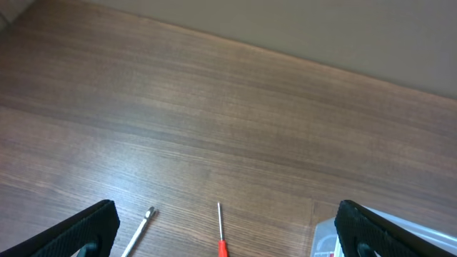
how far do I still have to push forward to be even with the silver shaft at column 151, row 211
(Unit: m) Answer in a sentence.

The remaining forward travel before the fingers are even with the silver shaft at column 151, row 211 is 0.167m.

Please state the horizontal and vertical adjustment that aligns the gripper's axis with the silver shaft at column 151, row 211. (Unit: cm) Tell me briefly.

Move 10.7cm left and 17.2cm down.

